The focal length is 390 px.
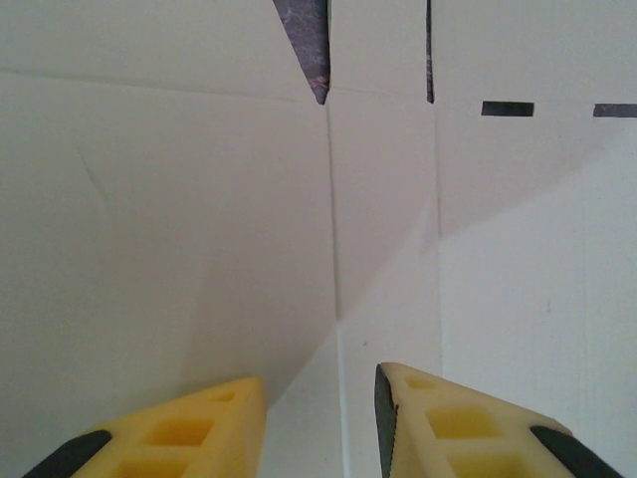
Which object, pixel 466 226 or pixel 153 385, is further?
pixel 466 226

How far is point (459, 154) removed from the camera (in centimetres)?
12.7

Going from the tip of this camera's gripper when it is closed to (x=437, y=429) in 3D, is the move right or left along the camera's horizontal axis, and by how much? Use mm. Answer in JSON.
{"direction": "right", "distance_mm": 21}

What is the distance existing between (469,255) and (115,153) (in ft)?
0.354

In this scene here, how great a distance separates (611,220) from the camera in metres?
0.175

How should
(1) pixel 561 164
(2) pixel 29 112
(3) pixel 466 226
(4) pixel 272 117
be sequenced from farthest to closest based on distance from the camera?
(1) pixel 561 164
(3) pixel 466 226
(4) pixel 272 117
(2) pixel 29 112

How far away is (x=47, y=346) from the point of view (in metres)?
0.077

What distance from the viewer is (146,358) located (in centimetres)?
8.5

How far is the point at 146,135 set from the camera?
84 mm

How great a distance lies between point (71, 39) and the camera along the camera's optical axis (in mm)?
77

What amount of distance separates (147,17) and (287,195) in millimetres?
49

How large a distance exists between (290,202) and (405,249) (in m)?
0.040

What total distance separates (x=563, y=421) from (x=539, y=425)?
126 millimetres

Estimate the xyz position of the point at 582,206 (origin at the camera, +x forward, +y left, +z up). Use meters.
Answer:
(0.161, -0.112, 0.014)

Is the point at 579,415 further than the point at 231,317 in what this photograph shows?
Yes

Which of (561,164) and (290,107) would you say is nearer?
(290,107)

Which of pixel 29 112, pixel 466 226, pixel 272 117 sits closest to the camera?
pixel 29 112

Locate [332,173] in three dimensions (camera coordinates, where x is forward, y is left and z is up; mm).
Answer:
(106, -5, 18)

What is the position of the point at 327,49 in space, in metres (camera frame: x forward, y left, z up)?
(0.105, -0.004, 0.051)

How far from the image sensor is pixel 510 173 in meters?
0.139

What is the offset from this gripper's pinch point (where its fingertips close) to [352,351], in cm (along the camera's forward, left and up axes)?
(1.6, -1.0, 0.4)

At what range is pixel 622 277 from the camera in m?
0.182

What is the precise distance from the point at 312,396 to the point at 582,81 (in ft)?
0.533

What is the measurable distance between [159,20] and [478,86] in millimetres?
100

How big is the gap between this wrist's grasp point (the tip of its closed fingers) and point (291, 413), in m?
0.015

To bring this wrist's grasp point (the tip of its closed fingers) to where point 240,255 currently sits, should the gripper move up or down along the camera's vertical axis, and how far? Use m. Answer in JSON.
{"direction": "up", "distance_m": 0.031}

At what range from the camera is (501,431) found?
62 millimetres
